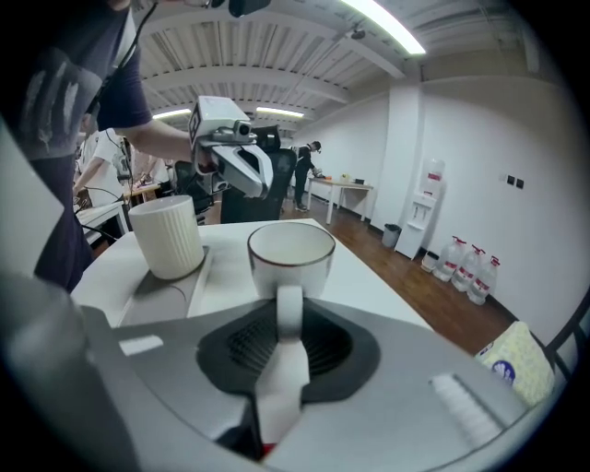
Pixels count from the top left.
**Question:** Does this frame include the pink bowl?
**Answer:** no

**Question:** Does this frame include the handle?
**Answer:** yes

